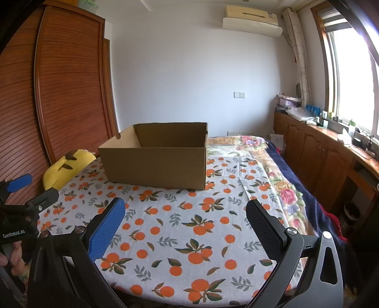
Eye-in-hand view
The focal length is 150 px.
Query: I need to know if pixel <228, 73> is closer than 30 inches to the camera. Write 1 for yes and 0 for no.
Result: 0
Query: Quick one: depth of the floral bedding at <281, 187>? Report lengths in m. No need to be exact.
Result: Roughly 0.71 meters.
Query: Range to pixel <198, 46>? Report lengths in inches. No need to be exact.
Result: Estimated at 64 inches.
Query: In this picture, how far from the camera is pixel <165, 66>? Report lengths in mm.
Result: 1821 millimeters from the camera.
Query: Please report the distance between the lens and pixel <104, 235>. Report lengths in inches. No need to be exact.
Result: Close to 3 inches.
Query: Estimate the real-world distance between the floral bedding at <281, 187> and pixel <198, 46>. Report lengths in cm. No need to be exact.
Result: I get 202 centimeters.
